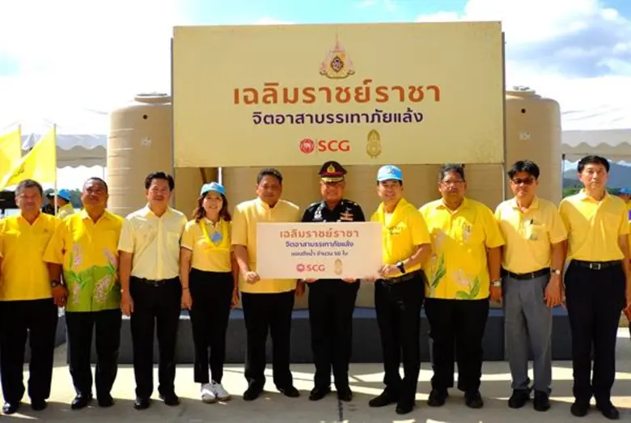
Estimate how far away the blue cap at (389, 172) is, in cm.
331.0
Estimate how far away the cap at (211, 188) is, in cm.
353.0
